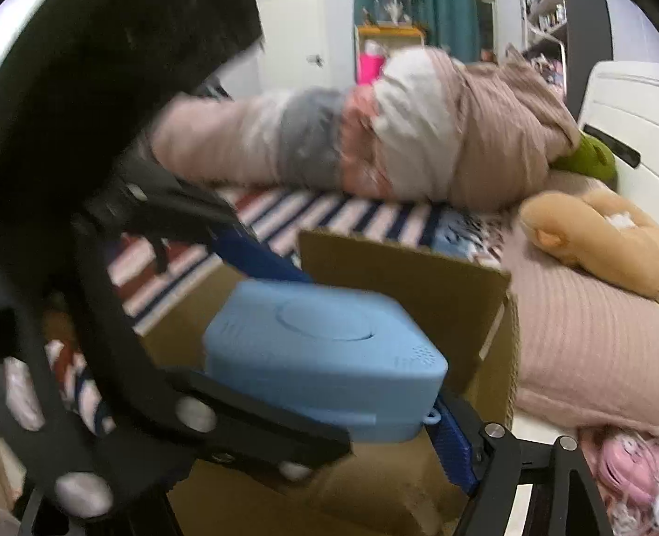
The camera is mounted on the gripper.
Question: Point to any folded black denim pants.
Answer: This photo doesn't show any folded black denim pants.

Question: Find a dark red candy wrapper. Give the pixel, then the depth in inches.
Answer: This photo doesn't show any dark red candy wrapper.

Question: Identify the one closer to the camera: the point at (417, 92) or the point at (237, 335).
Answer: Pretty sure it's the point at (237, 335).

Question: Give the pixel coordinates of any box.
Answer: (410, 279)

